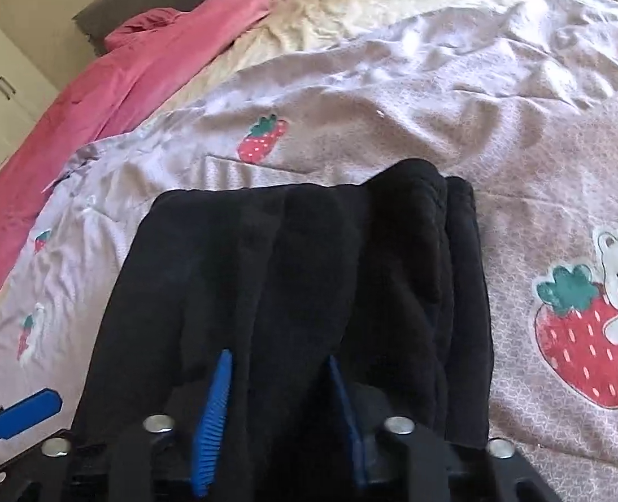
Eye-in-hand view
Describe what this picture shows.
A folded black cloth item lies on a pale bedspread with a fruit print, with dark and blue gripper parts at the bottom and a reddish-pink cloth at the upper left.
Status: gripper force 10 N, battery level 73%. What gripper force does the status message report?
The gripper force is reported as 10 N.
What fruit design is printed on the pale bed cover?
Red strawberries with green leaves
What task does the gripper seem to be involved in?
Folding or handling clothing
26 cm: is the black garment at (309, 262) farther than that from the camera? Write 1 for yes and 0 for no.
0
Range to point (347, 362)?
about 11.1 cm
